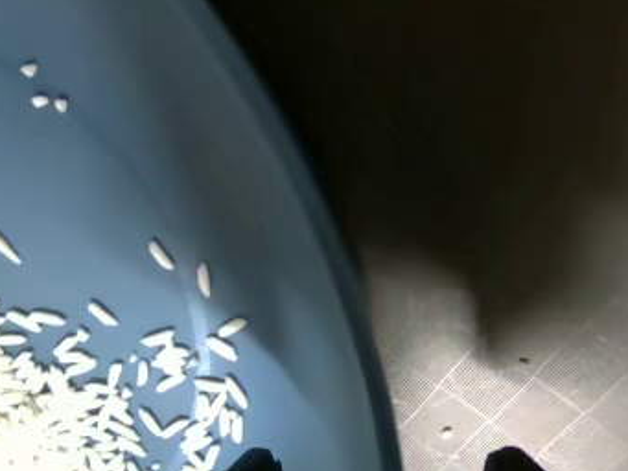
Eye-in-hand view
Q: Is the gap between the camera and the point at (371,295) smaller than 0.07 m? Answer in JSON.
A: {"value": false}
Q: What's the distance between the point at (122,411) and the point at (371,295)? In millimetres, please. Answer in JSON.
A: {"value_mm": 59}
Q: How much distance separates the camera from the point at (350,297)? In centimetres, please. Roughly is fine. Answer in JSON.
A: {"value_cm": 11}
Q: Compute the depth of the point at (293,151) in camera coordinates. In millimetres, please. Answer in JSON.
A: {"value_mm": 101}
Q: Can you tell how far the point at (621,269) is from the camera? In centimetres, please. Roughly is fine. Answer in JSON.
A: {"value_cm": 10}
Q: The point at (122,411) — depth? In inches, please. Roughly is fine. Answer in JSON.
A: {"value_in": 5}
